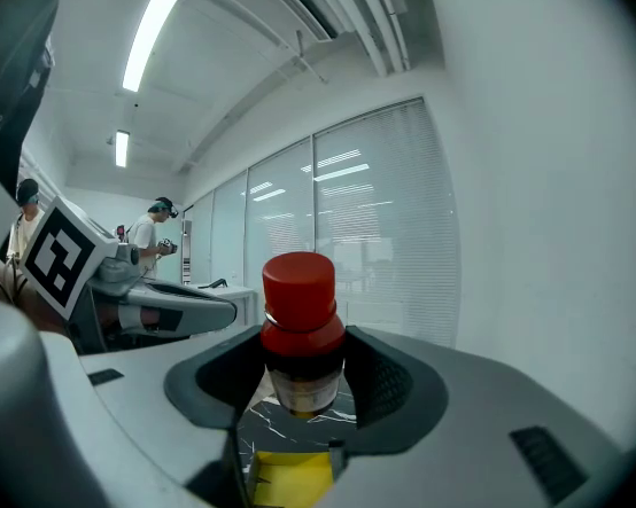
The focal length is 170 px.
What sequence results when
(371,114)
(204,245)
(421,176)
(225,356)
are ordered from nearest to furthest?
(225,356), (421,176), (371,114), (204,245)

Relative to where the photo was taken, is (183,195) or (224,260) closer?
(224,260)

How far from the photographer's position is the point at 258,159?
190.7 centimetres

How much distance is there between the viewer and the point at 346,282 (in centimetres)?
136.9

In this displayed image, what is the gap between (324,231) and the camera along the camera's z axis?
4.824 feet

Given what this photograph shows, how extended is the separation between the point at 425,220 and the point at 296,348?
1238 millimetres

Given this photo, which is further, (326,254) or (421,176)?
(326,254)

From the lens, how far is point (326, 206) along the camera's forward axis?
1456 millimetres

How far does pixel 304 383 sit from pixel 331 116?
73.74 inches

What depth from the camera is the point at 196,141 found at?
223.6 centimetres

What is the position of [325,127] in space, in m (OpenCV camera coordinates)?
(0.083, -1.183, 1.393)

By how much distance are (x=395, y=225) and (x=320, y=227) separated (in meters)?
0.62

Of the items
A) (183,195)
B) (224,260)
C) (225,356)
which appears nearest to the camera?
(225,356)

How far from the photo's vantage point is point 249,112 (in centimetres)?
203.6

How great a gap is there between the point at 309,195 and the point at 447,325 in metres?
1.50

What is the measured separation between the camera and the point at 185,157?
256.0cm

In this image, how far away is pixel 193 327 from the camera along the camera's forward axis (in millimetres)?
124

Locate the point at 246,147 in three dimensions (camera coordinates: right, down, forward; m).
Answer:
(-0.999, -1.496, 2.056)

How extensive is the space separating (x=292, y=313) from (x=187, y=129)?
3675mm

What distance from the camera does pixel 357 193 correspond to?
130.0 cm

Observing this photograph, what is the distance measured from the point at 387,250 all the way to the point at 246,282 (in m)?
1.72

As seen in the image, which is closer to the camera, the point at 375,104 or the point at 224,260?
the point at 375,104

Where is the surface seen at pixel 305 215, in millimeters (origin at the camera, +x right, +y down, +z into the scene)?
(-111, -362, 1572)
